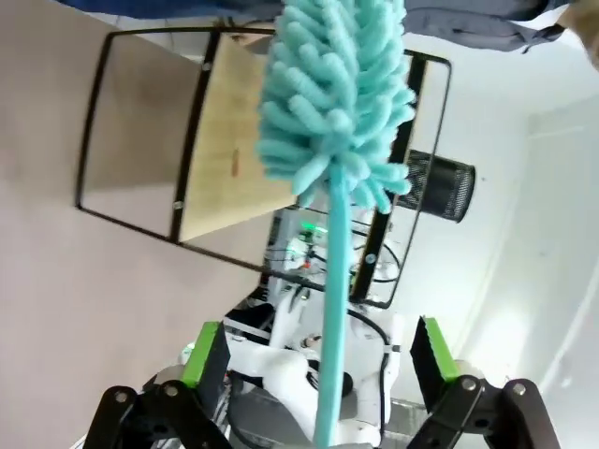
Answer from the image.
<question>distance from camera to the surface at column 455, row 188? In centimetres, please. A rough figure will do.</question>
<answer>Depth: 39 cm.</answer>
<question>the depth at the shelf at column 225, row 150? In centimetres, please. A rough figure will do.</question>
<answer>35 cm or so.</answer>
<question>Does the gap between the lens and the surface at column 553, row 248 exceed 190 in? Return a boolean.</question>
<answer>false</answer>
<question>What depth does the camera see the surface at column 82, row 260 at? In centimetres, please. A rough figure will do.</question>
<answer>About 38 cm from the camera.</answer>
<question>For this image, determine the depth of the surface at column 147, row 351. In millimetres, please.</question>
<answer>Looks like 579 mm.</answer>
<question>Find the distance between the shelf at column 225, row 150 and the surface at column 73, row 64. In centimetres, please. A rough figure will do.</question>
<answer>About 20 cm.</answer>
